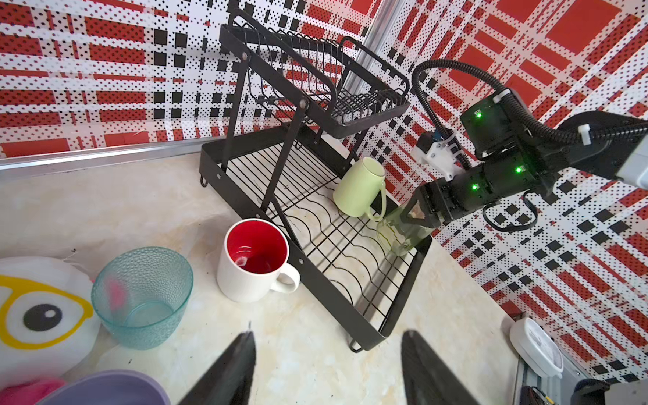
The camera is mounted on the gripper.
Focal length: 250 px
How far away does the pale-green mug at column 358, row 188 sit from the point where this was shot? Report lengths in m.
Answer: Around 0.501 metres.
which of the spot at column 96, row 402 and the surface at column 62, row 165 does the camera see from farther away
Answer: Looks like the surface at column 62, row 165.
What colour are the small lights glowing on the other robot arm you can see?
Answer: Bright green
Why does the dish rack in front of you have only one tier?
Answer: It actually has two tiers, an upper one and a lower one.
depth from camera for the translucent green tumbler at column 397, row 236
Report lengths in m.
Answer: About 0.511 metres from the camera.
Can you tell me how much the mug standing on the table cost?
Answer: No, I can't tell what the mug cost just by looking at it.
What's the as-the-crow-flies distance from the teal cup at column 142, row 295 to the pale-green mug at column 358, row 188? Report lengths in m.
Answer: About 0.375 metres.
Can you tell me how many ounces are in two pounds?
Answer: There are 32 ounces in two pounds.
